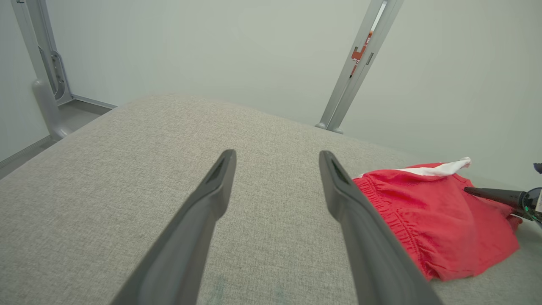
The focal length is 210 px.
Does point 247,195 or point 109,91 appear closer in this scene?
point 247,195

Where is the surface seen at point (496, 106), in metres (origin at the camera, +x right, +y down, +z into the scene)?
(0.712, -0.125, 0.619)

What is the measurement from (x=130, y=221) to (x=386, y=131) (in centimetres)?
76.8

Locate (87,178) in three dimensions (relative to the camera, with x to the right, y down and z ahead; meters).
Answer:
(-0.196, 0.035, 0.215)

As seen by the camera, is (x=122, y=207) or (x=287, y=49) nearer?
(x=122, y=207)

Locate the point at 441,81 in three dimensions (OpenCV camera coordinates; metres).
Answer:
(0.514, -0.195, 0.608)

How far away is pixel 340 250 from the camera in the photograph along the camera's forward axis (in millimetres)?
208

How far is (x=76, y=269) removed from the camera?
5.94 inches

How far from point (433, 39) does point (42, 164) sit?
0.847 metres

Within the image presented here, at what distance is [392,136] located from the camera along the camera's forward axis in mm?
731

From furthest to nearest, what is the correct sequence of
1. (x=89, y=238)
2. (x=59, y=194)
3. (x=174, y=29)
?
1. (x=174, y=29)
2. (x=59, y=194)
3. (x=89, y=238)

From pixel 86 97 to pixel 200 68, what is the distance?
53.4cm

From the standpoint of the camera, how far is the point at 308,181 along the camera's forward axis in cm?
27.5

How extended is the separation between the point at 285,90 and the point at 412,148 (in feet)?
1.659

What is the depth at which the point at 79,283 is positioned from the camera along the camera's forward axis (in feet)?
0.475

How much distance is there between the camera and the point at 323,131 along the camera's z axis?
42.6 centimetres

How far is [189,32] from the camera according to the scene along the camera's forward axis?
63.2 cm

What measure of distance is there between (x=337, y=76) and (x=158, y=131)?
54.7cm

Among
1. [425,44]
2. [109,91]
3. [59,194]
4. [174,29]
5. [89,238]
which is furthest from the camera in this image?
[109,91]

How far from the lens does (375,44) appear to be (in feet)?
1.914

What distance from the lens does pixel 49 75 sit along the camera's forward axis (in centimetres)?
73.1

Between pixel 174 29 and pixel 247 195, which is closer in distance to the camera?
pixel 247 195

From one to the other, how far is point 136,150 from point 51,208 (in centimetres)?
10.1
